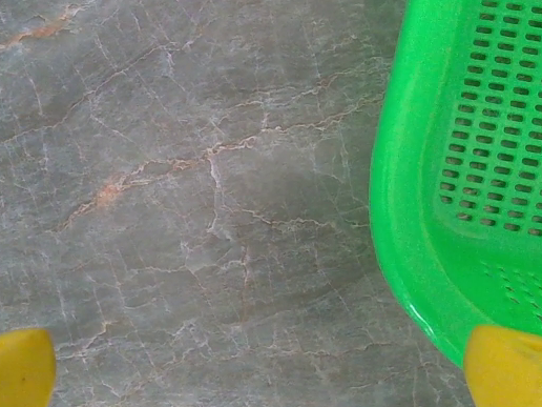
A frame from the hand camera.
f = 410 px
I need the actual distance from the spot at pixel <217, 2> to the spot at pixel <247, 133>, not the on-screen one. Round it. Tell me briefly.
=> They're about 0.07 m apart.
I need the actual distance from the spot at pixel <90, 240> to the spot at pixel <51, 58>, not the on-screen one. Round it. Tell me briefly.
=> They're about 0.11 m apart.
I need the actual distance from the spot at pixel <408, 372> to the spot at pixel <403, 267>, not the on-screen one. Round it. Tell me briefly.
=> They're about 0.12 m apart.
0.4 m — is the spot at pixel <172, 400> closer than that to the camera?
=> Yes.
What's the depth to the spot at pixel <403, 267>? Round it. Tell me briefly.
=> Close to 0.12 m.
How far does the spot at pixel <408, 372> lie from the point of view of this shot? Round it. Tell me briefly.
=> The depth is 0.22 m.
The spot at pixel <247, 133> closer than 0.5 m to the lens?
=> Yes.
